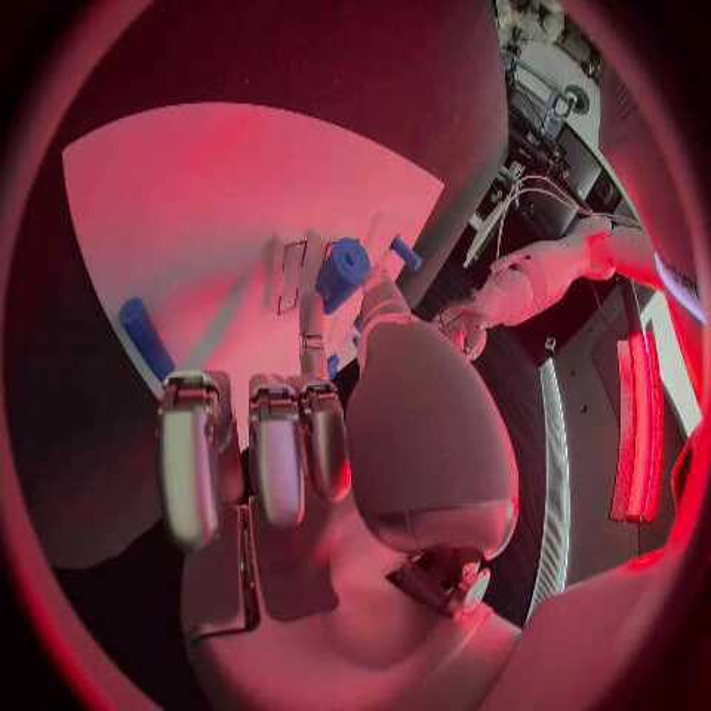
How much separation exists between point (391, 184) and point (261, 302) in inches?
6.33

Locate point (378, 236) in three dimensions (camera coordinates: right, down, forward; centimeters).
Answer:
(3.2, -11.2, 22.1)

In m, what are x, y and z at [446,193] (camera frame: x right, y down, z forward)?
(0.170, -0.231, 0.289)

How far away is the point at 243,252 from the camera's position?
0.115 meters

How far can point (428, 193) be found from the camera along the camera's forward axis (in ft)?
0.794

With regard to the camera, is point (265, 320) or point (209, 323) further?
point (265, 320)

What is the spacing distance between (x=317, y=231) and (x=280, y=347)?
0.112 metres

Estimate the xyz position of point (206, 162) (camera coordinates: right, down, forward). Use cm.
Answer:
(-7.1, -7.6, 6.5)

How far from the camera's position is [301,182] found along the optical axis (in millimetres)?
114

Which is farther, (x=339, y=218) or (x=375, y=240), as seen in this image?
(x=375, y=240)

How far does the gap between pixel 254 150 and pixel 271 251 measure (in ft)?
0.201

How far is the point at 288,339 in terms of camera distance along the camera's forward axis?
22.2cm

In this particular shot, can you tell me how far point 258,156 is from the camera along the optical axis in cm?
8.3

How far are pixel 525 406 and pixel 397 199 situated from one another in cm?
229.0

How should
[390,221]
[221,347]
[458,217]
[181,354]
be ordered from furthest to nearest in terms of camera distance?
[458,217]
[390,221]
[221,347]
[181,354]

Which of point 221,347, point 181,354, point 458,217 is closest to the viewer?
point 181,354

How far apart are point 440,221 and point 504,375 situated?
6.239ft

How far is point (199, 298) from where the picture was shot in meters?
0.107

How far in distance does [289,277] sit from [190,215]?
8.3 cm

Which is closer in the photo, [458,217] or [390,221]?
[390,221]

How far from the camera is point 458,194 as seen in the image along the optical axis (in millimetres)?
333

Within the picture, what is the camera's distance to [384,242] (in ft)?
0.778

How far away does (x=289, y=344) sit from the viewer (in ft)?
0.753
